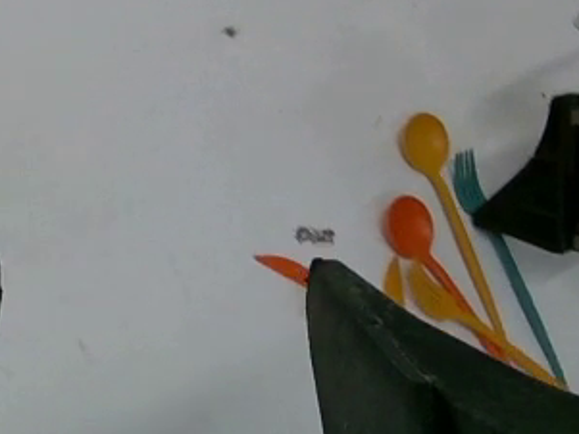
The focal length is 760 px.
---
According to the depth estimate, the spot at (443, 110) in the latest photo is 613 mm from the camera.
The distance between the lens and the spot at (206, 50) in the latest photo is 546 mm.
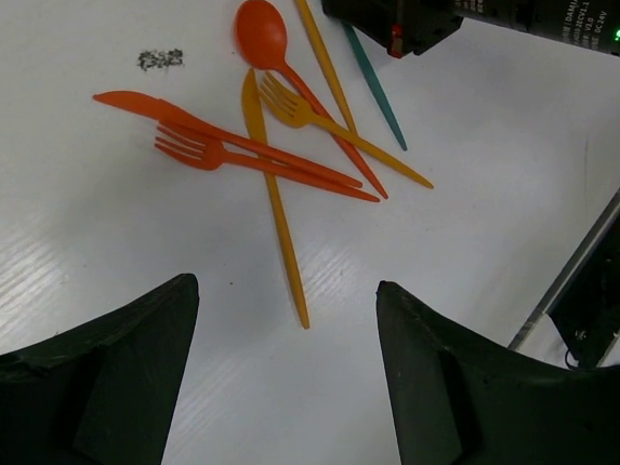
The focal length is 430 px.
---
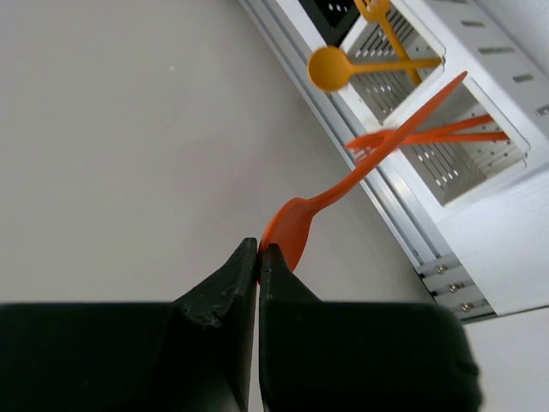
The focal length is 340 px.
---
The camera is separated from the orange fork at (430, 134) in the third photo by 293 mm.
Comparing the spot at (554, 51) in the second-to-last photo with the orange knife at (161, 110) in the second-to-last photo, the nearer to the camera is the orange knife at (161, 110) in the second-to-last photo.
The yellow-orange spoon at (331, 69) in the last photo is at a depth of 315 mm.
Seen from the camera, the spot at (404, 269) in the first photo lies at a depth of 537 mm.
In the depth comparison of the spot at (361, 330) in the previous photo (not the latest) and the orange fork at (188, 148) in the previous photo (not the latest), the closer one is the orange fork at (188, 148) in the previous photo (not the latest).
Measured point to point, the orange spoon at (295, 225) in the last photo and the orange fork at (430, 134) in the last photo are 200 mm apart.
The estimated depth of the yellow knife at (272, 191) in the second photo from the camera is 300 mm.
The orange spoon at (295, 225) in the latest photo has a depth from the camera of 156 mm.
